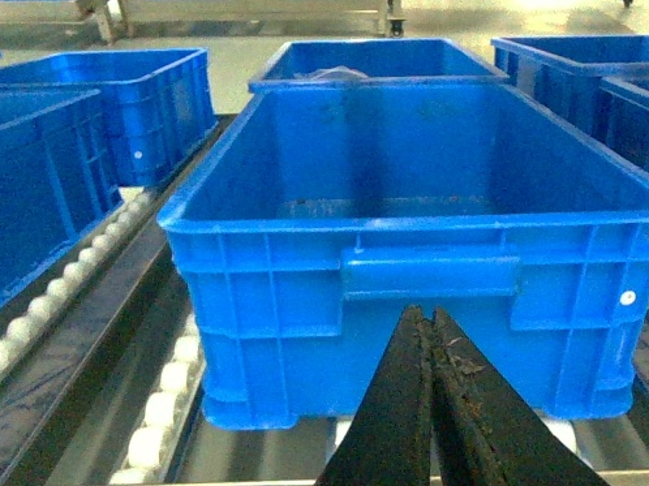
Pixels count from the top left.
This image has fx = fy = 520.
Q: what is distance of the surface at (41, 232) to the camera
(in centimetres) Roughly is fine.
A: 63 centimetres
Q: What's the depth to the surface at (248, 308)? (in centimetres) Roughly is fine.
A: 34 centimetres
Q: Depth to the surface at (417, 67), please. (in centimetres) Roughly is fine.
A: 99 centimetres
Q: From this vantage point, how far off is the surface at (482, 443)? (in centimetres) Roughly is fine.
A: 7 centimetres
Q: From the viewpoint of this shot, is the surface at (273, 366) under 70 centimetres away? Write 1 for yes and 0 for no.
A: 1
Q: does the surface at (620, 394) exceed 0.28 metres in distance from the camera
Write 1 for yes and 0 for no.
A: 1
